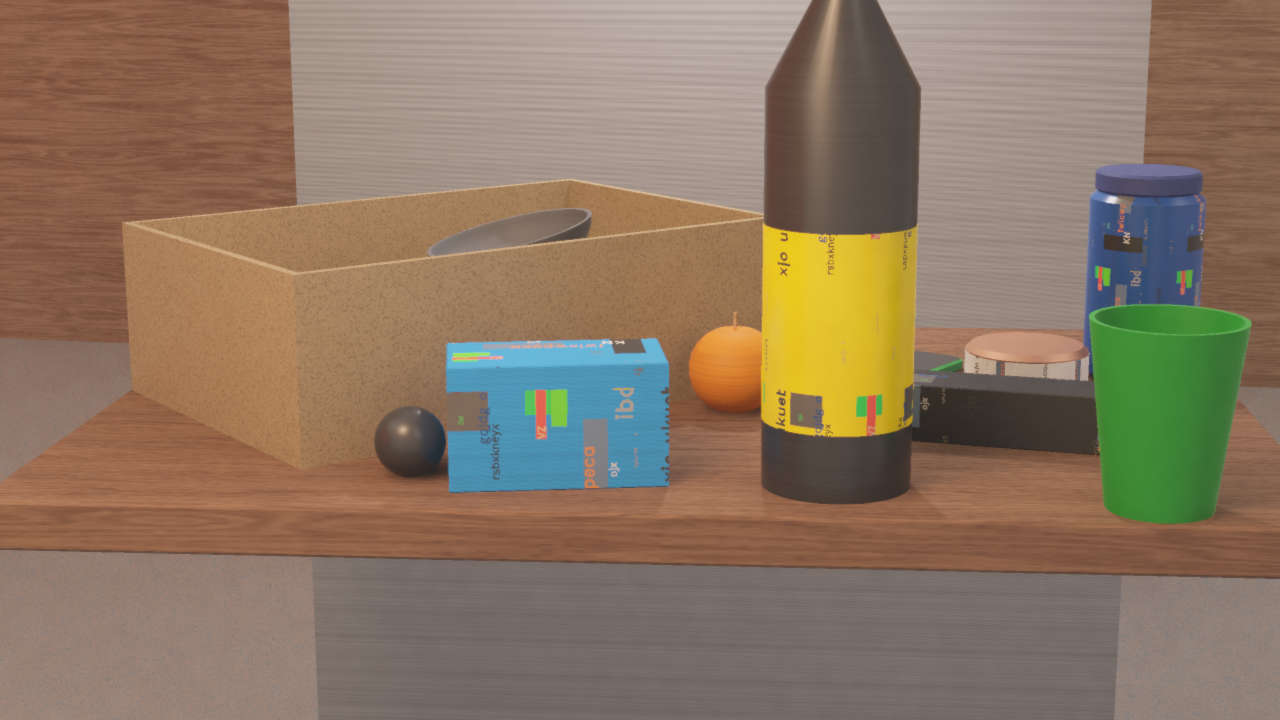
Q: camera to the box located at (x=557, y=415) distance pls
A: 1.15 m
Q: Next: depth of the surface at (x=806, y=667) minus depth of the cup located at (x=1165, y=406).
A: 0.90 m
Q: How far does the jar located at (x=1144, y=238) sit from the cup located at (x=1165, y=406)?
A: 0.33 m
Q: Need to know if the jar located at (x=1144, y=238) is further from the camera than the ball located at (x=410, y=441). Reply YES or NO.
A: YES
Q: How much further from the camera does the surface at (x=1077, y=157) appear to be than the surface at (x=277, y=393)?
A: 0.62 m
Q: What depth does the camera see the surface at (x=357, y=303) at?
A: 1.21 m
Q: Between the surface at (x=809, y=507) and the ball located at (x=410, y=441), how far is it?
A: 0.24 m
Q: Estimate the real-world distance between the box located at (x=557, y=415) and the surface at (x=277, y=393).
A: 0.19 m
